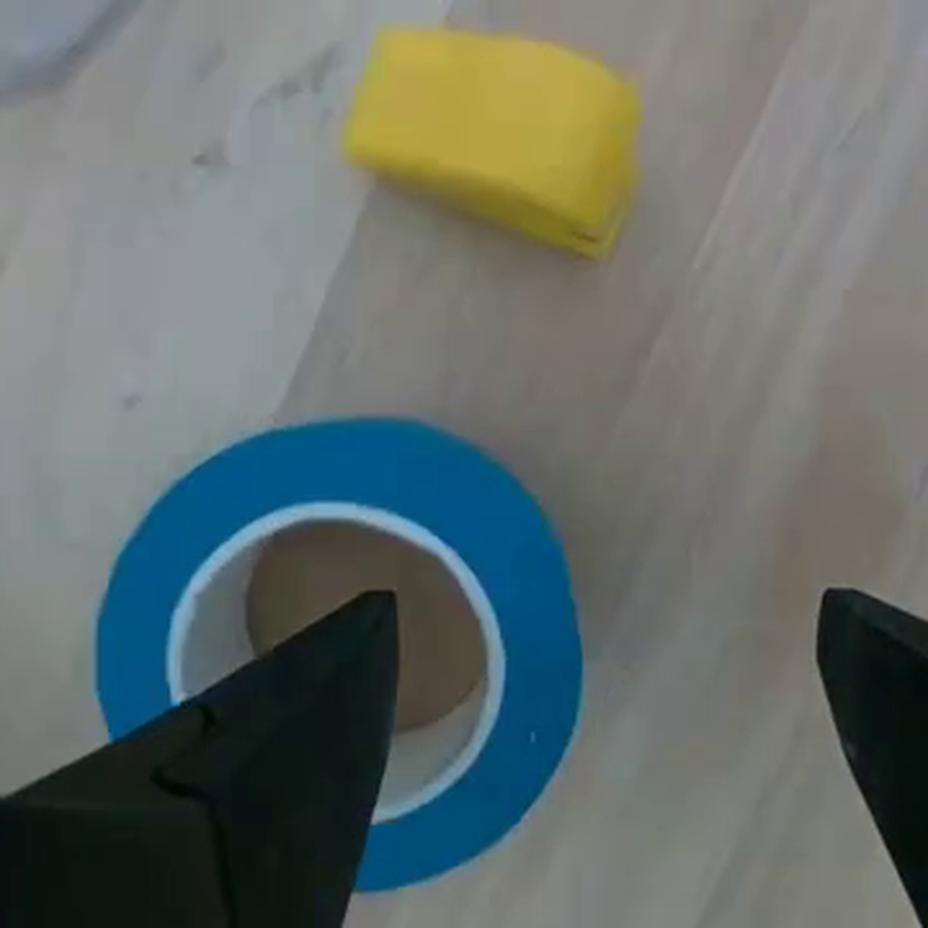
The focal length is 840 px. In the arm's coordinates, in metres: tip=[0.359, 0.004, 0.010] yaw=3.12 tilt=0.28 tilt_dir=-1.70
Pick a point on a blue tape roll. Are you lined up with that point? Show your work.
Blue tape roll: pixel (537, 648)
Going straight down, the gripper lands at: (592, 593)
Error right in the image ~ -0.009 m
Error up in the image ~ -0.001 m
Image right, in the arm's axes = (cos(yaw), sin(yaw)) = (cos(3.12), sin(3.12)) = (-1.000, 0.022)
Image up, in the arm's axes = (-sin(yaw), cos(yaw)) = (-0.022, -1.000)
Move = error right * image right + error up * image up = -0.009 * (-1.000, 0.022) + (-0.001) * (-0.022, -1.000) = (0.009, 0.001) m
Target = tip + move = (0.359, 0.004) + (0.009, 0.001) = (0.368, 0.005) m
Length of the move = sqrt(0.009**2 + 0.001**2) = 0.009 m
Lined up (within 0.02 m)? 0.009 < 0.02, so yes
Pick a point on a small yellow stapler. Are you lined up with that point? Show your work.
Small yellow stapler: pixel (488, 137)
Going straight down, the gripper lands at: (592, 593)
Error right in the image ~ -0.015 m
Error up in the image ~ 0.058 m
Image right, in the arm's axes = (cos(yaw), sin(yaw)) = (cos(3.12), sin(3.12)) = (-1.000, 0.022)
Image up, in the arm's axes = (-sin(yaw), cos(yaw)) = (-0.022, -1.000)
Move = error right * image right + error up * image up = -0.015 * (-1.000, 0.022) + 0.058 * (-0.022, -1.000) = (0.014, -0.058) m
Target = tip + move = (0.359, 0.004) + (0.014, -0.058) = (0.373, -0.054) m
Length of the move = sqrt(0.014**2 + (-0.058)**2) = 0.060 m
Lined up (within 0.02 m)? 0.060 >= 0.02, so no
